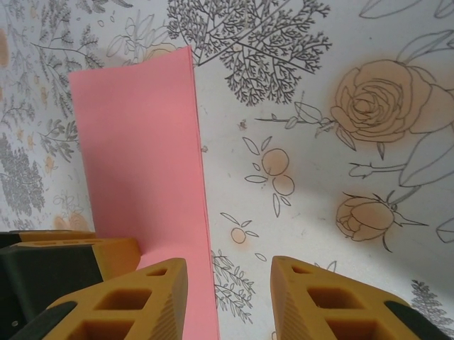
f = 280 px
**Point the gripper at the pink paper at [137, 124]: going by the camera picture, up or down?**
Move up in the image.

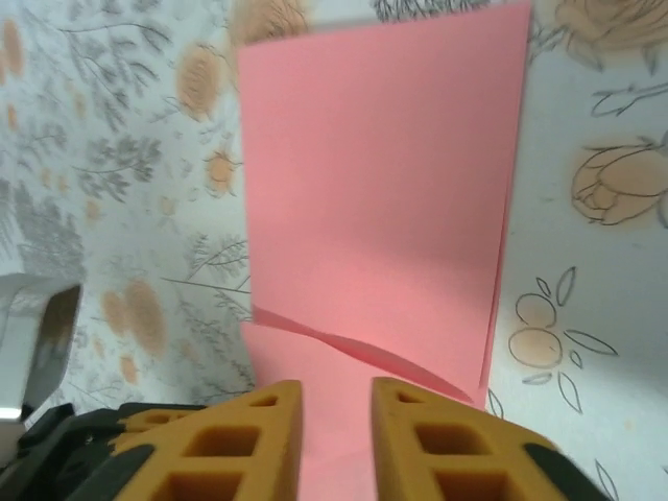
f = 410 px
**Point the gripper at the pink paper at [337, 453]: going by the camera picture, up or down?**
Move down in the image.

